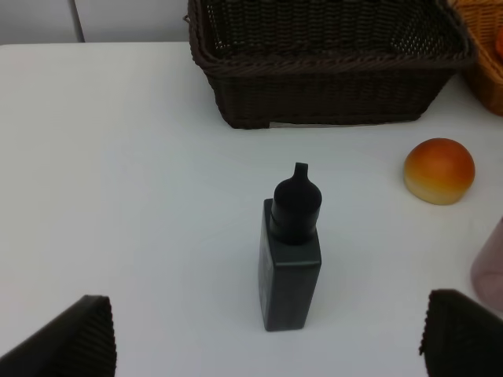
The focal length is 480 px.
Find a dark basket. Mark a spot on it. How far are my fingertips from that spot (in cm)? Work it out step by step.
Where the fingertips would meet: at (268, 307), depth ≈ 12.4 cm
Dark basket: at (301, 62), depth ≈ 45.2 cm
Forward = object depth − fingertip depth = 45.2 − 12.4 = 32.8 cm
Right of the fingertips ≈ 4.0 cm
Down from the fingertips ≈ -15.2 cm
Straight-line distance = √(forward² + right² + down²) = √(32.8² + 4.0² + (-15.2)²) = 36.4 cm
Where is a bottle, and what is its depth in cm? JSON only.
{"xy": [291, 254], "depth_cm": 29.5}
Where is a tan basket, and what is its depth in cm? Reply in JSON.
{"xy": [482, 15], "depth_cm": 63.7}
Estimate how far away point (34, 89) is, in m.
0.560
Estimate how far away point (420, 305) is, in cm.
40.8
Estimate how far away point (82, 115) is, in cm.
53.6
